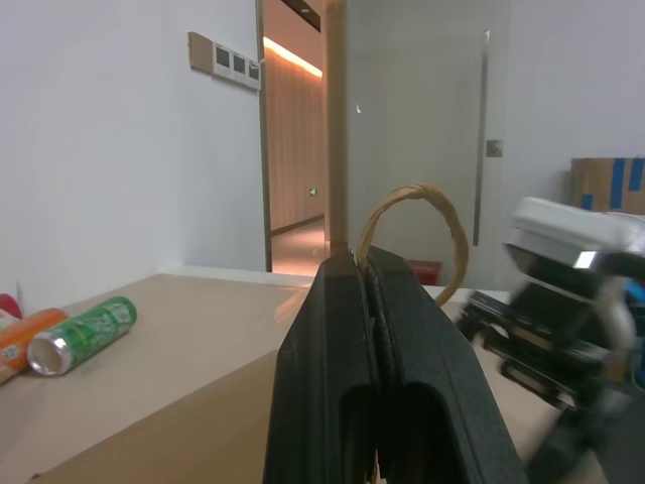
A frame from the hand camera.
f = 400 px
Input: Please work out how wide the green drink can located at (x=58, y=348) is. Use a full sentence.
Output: The real-world width of the green drink can located at (x=58, y=348) is close to 2.1 in.
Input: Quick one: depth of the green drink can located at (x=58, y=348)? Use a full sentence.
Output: Measured from the camera, the green drink can located at (x=58, y=348) is 18.1 in away.
